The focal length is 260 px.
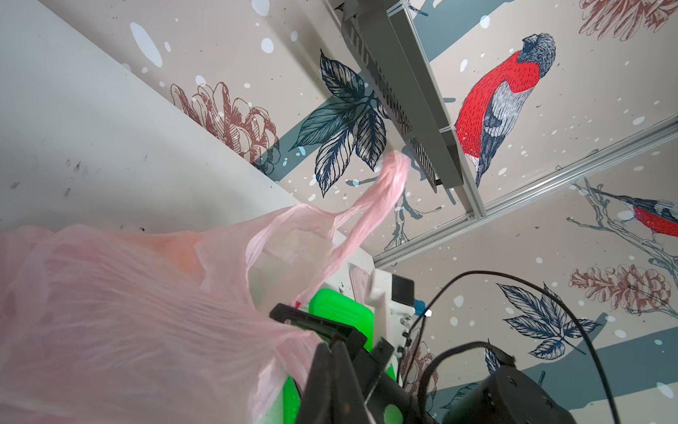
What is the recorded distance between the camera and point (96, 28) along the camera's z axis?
1.294 feet

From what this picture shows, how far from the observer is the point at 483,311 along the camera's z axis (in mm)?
828

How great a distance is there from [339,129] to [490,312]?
26.38 inches

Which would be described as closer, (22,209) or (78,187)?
(22,209)

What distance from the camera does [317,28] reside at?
461 mm

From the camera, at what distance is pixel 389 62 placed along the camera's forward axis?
0.35 meters

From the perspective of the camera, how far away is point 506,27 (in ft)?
1.70

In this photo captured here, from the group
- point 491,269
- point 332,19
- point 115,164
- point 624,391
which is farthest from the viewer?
point 491,269

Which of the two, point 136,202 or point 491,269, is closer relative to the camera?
point 136,202

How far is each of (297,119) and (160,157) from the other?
0.926 ft

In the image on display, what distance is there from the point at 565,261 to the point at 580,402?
312 mm

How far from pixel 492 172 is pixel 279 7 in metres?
0.72

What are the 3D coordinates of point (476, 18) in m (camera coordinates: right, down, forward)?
(0.256, -0.338, 0.496)

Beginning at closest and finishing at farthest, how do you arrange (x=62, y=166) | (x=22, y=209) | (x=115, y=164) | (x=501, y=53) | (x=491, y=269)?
(x=22, y=209)
(x=62, y=166)
(x=115, y=164)
(x=501, y=53)
(x=491, y=269)

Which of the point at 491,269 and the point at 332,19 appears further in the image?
the point at 491,269

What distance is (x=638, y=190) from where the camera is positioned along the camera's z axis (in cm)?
74.0

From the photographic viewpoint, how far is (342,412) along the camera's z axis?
66 millimetres

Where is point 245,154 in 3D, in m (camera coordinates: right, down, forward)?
(-0.225, -0.128, 0.622)

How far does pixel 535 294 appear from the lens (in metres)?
0.78

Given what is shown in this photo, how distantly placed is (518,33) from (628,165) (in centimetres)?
55.9

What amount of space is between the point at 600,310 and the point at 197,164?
0.98m

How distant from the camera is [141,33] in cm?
41.3

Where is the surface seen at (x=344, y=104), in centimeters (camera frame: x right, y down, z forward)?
(1.2, -22.2, 58.1)
